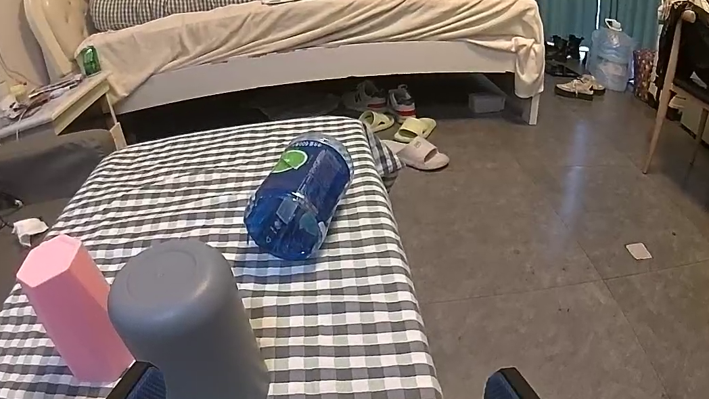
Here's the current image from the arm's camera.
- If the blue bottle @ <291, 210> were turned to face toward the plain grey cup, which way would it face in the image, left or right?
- Left
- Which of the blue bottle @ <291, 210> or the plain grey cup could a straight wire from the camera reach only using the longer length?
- The blue bottle
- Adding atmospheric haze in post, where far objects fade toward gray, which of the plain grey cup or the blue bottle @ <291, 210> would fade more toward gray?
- The blue bottle
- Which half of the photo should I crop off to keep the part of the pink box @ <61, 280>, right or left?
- Right
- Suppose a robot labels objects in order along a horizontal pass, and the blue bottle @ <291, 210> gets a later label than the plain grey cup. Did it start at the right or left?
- Left
